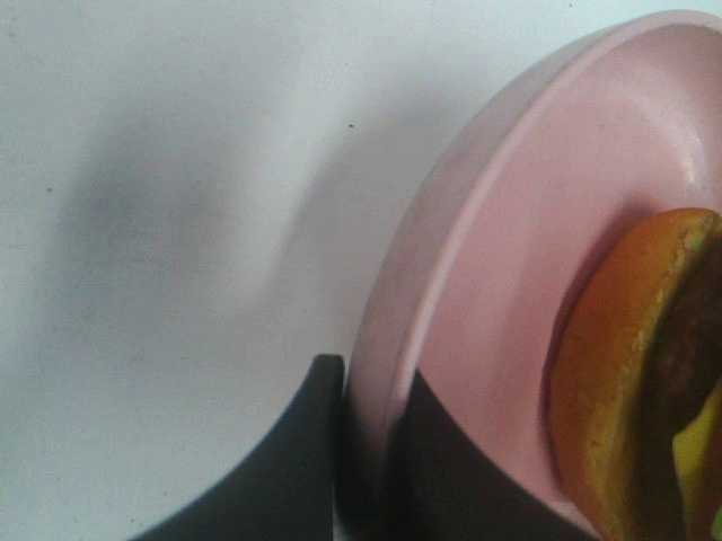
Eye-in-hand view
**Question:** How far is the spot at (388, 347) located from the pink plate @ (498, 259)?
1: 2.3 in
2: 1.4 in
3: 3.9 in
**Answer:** 1

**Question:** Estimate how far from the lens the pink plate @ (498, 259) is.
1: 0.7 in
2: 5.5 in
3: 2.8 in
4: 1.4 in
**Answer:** 2

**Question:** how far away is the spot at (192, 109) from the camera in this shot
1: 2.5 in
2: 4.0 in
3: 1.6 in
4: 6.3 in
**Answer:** 4

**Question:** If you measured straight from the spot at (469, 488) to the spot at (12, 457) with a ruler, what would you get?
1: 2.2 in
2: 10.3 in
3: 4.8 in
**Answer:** 3

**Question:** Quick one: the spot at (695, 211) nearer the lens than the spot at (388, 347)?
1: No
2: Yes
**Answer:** 1

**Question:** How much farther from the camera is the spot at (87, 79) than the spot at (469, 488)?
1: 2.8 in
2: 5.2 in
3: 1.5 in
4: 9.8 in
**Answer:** 1

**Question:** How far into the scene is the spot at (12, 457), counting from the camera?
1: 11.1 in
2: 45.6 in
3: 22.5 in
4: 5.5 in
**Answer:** 4

